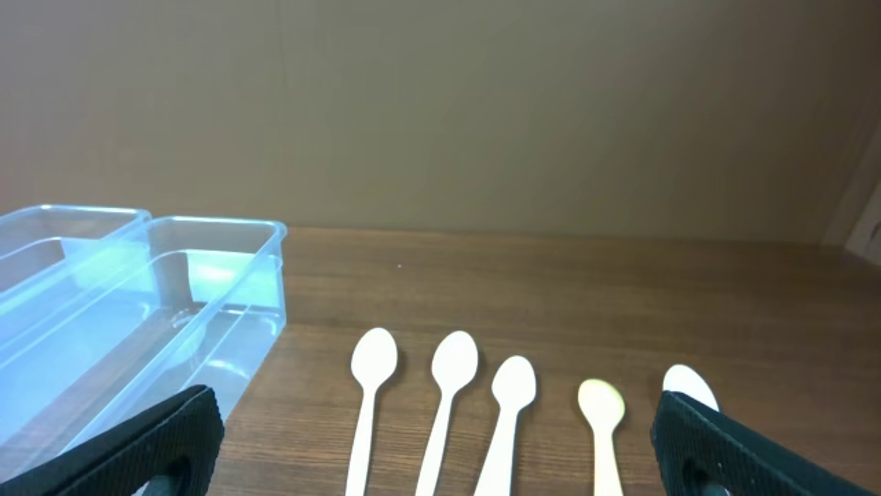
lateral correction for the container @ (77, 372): 292 millimeters to the left
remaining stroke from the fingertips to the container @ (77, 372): 210 millimeters
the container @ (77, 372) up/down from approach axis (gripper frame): 171 millimeters down
